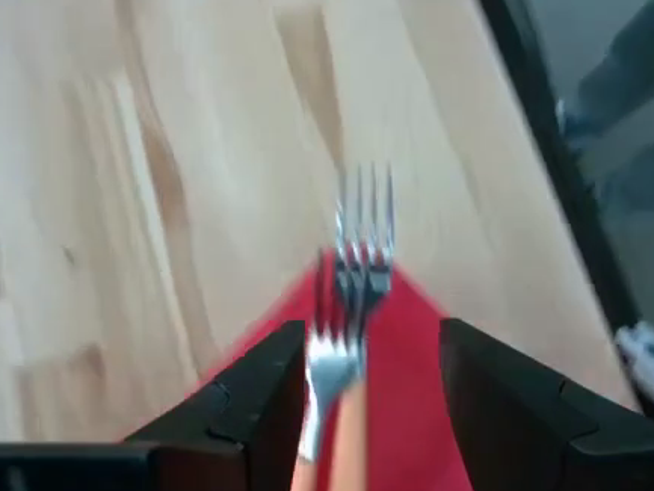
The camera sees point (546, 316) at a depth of 11.3 inches.
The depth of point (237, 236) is 11.2 inches.
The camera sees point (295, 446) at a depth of 3.5 inches.
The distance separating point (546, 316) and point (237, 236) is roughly 7.4 inches.
